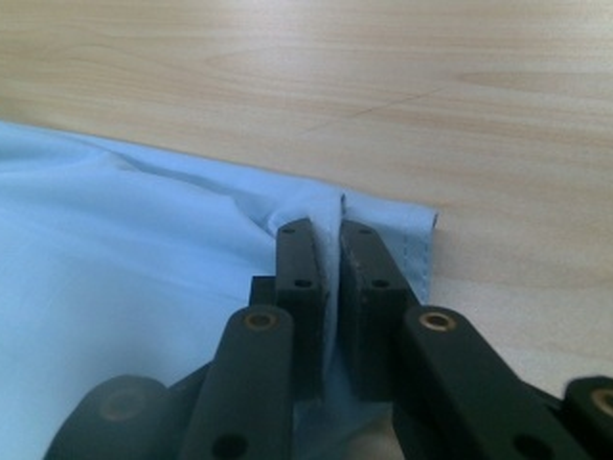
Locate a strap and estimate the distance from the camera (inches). The camera can't see the strap from here.
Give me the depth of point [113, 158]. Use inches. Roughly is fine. 6 inches
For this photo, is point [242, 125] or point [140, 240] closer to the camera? Point [140, 240]
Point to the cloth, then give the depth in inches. [73, 267], 5 inches
